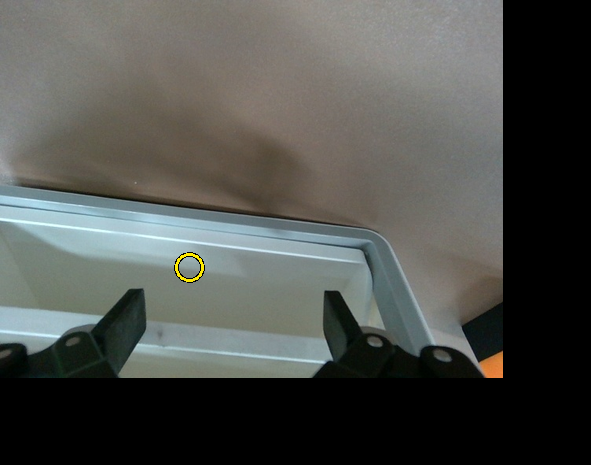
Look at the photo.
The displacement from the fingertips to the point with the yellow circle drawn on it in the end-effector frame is 3.5 cm left, 0.5 cm up and 5.0 cm forward.
